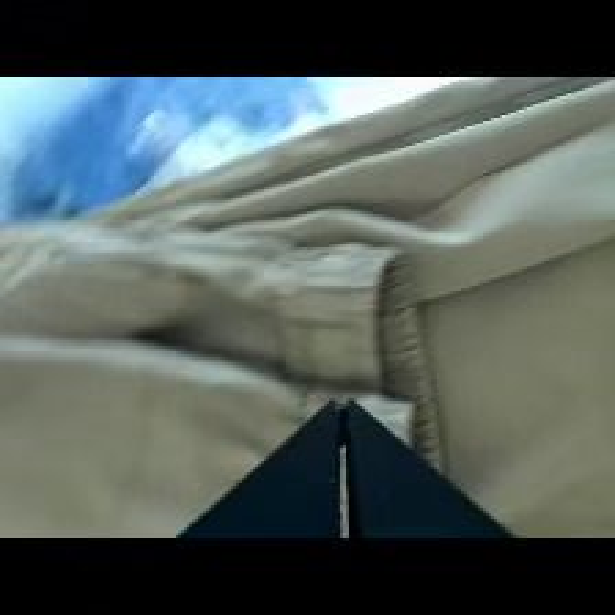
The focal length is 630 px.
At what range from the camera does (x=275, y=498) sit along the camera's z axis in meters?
0.110

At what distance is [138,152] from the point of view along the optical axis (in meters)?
0.385

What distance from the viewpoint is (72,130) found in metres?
0.395

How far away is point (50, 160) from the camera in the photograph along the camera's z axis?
0.399 meters

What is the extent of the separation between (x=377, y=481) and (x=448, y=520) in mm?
18

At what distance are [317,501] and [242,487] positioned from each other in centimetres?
1.4

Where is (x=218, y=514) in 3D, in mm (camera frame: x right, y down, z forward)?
(-9, 29, 104)

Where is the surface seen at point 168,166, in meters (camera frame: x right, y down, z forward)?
(-0.061, -0.106, 0.380)

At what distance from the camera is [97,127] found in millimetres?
391

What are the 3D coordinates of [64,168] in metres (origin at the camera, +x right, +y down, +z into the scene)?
(-0.129, -0.108, 0.397)

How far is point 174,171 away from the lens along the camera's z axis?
1.244 ft

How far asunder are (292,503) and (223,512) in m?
0.012

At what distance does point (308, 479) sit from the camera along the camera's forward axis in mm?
118

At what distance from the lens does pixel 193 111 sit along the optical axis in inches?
14.78

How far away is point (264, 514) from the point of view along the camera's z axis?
0.342ft
